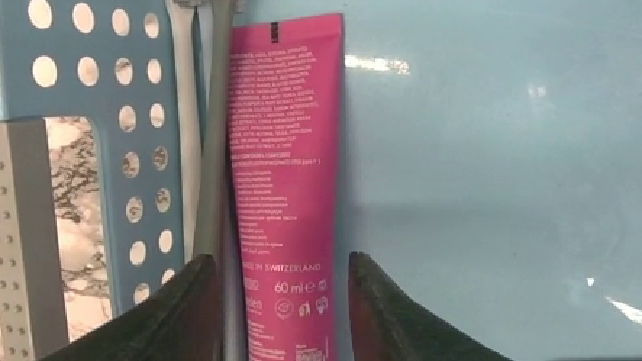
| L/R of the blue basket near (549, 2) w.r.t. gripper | Right. |
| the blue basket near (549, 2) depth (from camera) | 16.8 cm. |
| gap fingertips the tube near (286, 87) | 6.8 cm. |
